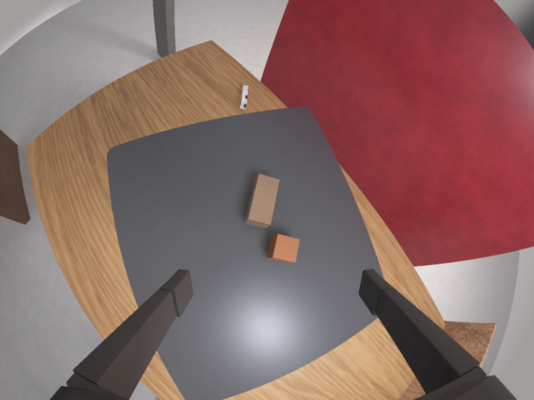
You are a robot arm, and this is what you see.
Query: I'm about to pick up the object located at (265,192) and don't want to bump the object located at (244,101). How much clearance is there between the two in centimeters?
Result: 16.5 cm.
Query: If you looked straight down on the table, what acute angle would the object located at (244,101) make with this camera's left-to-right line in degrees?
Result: 89 degrees.
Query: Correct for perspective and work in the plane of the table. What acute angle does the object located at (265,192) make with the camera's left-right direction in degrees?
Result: 78 degrees.
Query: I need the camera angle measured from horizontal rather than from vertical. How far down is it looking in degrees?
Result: 68 degrees.
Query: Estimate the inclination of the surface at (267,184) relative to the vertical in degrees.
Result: 90 degrees.
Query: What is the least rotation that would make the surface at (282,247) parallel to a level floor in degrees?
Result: 0 degrees.
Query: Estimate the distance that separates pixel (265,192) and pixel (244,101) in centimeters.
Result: 20.1 cm.
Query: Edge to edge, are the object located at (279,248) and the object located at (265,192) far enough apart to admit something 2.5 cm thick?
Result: No.
